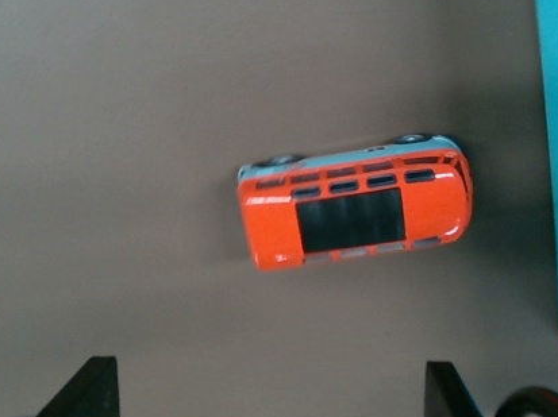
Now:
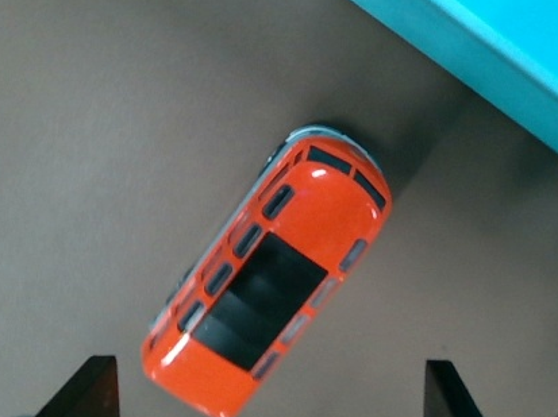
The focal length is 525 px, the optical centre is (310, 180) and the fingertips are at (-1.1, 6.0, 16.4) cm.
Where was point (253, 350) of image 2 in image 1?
[321, 243]
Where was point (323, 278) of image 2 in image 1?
[400, 240]
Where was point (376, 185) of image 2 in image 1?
[468, 213]
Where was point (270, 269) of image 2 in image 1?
[380, 208]
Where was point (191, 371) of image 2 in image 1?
[271, 219]
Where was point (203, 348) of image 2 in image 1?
[294, 216]
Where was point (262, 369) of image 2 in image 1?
[312, 258]
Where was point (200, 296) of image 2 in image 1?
[322, 186]
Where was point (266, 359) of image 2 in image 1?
[321, 255]
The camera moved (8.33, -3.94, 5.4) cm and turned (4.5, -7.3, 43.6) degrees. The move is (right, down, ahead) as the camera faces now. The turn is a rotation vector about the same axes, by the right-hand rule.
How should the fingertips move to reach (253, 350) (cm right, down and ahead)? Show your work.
Match in image 1: (321, 243)
Lens distortion: small
Corrected for the turn = (321, 243) rotated by (-4.5, 7.3, -43.6) degrees = (440, 232)
Parallax in x = 440 - 253 = 187 px
Pixels from centre = 440 - 310 = 130 px
Depth = (focal length × move right - pixels from centre × move ahead) / parallax = (525 × 8.33 - 130 × 5.4) / 187 = (4373.25 - 702) / 187 = 3671.25 / 187 = 19.6 cm
Right of the camera = (x - centre x) × depth / focal length = (253 - 310) × 19.6 / 525 = -2.1 cm
Down from the camera = (y - centre y) × depth / focal length = (350 - 180) × 19.6 / 525 = 6.3 cm
Offset = (right, down, depth) - fingertips = (-2.1, 6.3, 19.6) - (-1.1, 6.0, 16.4) = (-1.0, 0.3, 3.2) cm
Between the fingers? no
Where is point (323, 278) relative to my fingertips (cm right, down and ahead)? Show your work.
Match in image 1: (400, 240)
Lens distortion: small
Corrected for the turn = (400, 240) rotated by (-4.5, 7.3, -43.6) degrees = (498, 174)
Parallax in x = 498 - 323 = 175 px
Pixels from centre = 498 - 310 = 188 px
Depth = (focal length × move right - pixels from centre × move ahead) / parallax = (525 × 8.33 - 188 × 5.4) / 175 = (4373.25 - 1015.2) / 175 = 3358.05 / 175 = 19.2 cm
Right of the camera = (x - centre x) × depth / focal length = (323 - 310) × 19.2 / 525 = 0.5 cm
Down from the camera = (y - centre y) × depth / focal length = (278 - 180) × 19.2 / 525 = 3.6 cm
Offset = (right, down, depth) - fingertips = (0.5, 3.6, 19.2) - (-1.1, 6.0, 16.4) = (1.6, -2.4, 2.8) cm
Between the fingers? no
